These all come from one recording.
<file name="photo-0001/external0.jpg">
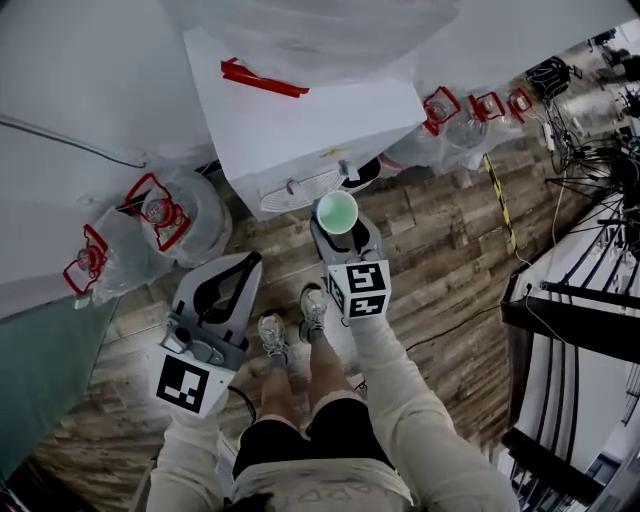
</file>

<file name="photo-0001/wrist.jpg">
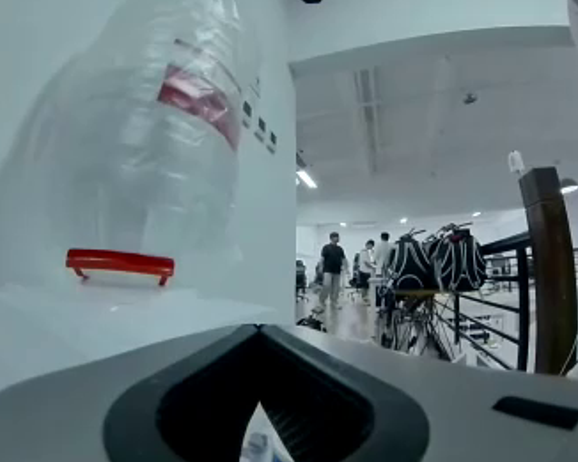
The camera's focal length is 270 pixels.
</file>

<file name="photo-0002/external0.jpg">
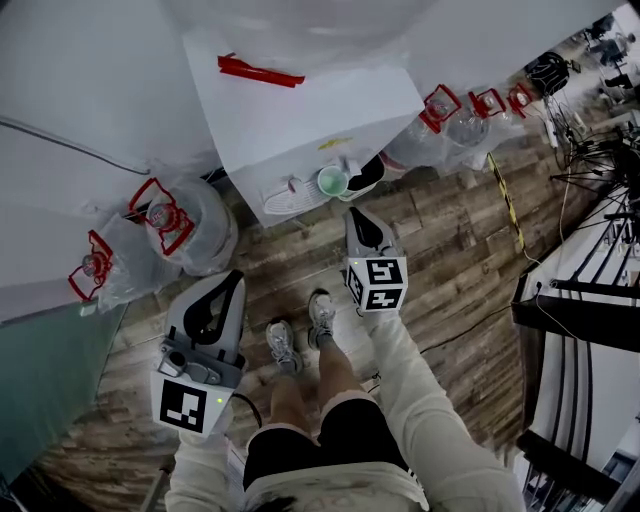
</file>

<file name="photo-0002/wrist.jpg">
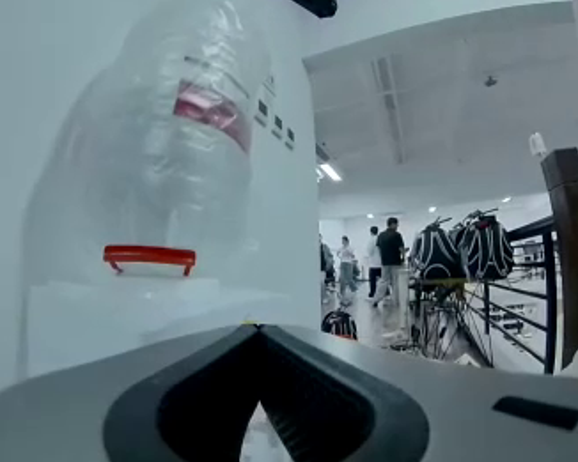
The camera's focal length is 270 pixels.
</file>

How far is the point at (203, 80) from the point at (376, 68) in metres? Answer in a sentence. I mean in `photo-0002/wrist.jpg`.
The 3D distance between the point at (203, 80) and the point at (376, 68) comes to 3.56 meters.
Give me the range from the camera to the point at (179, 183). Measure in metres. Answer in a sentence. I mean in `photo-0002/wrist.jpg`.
The point at (179, 183) appears at a camera distance of 0.30 meters.
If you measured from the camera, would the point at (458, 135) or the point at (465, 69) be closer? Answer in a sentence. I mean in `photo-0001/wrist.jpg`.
Between the point at (458, 135) and the point at (465, 69), the lens is nearest to the point at (465, 69).
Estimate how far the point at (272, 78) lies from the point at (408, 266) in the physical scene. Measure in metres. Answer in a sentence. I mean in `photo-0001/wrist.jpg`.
Taking depth into account, the point at (408, 266) and the point at (272, 78) are 1.78 meters apart.
